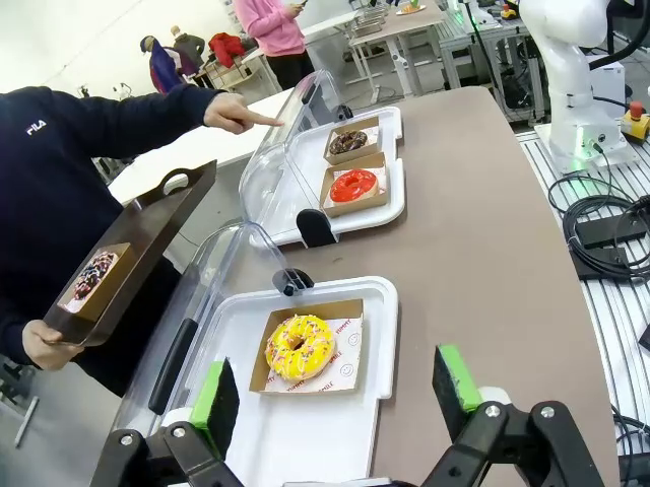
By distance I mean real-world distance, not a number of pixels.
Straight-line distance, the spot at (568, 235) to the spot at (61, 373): 3076 millimeters.
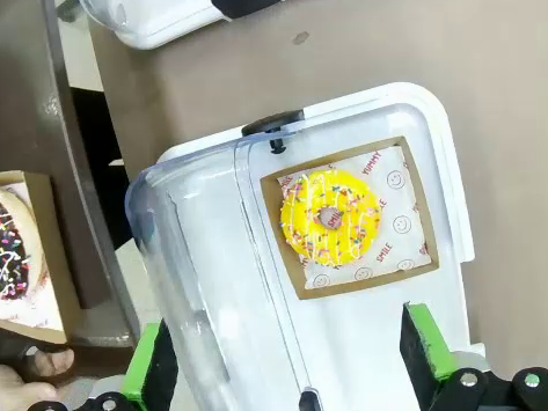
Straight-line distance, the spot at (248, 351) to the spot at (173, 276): 129 millimeters.
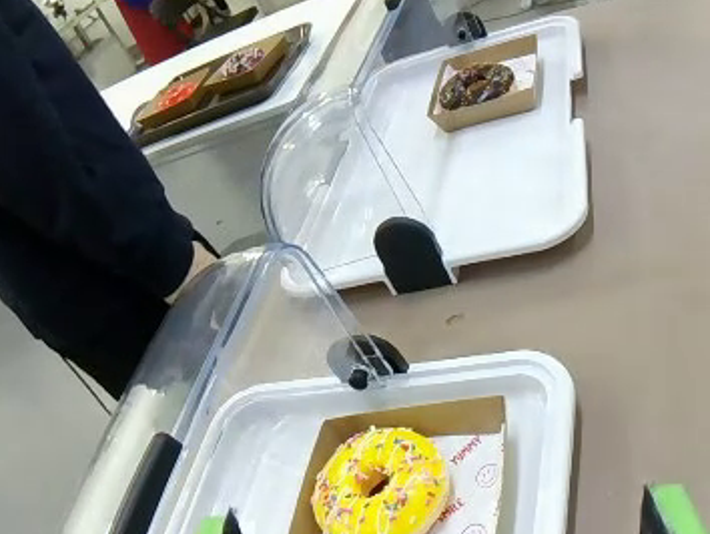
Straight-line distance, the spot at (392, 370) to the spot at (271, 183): 201 millimeters.
